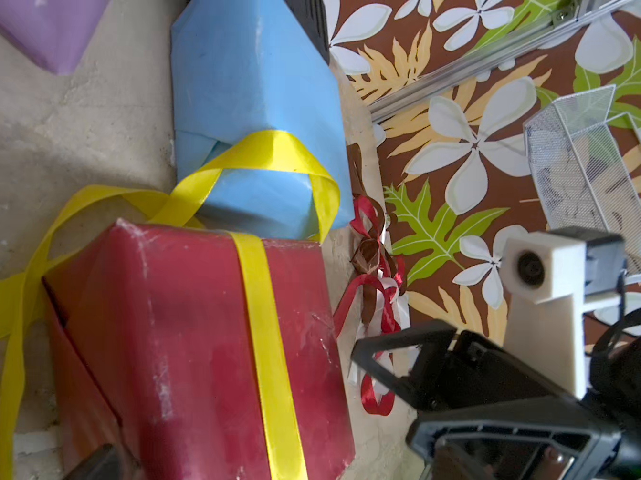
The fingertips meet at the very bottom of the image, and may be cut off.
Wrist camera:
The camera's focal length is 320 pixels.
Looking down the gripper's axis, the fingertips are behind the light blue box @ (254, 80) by 151 mm.
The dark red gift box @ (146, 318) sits 100 mm from the camera.
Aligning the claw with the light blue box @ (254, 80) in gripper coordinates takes 16 mm left and 102 mm up.
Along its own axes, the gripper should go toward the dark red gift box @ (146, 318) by 42 mm left and 34 mm up.
